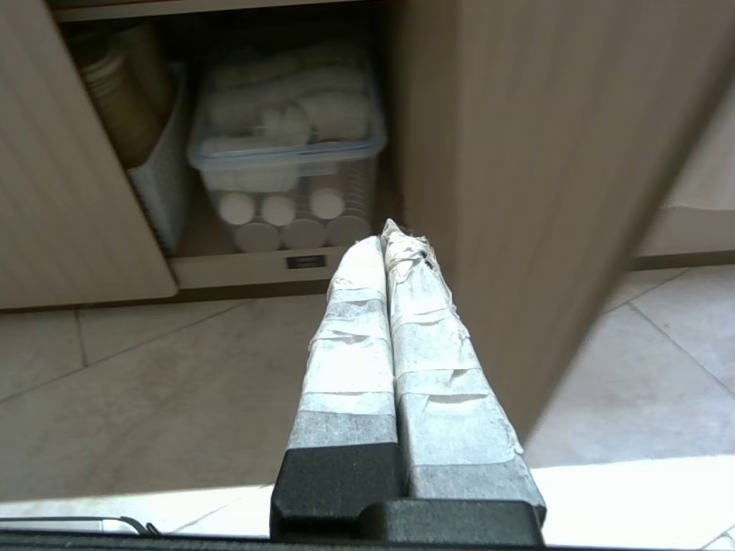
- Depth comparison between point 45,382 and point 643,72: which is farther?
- point 45,382
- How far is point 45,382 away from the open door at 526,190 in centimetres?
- 84.4 cm
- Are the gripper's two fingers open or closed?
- The gripper is closed.
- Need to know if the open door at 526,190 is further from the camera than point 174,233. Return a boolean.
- false
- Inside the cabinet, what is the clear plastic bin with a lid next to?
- A white basket
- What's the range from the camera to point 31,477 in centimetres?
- 72.0 cm
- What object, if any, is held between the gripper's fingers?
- Nothing
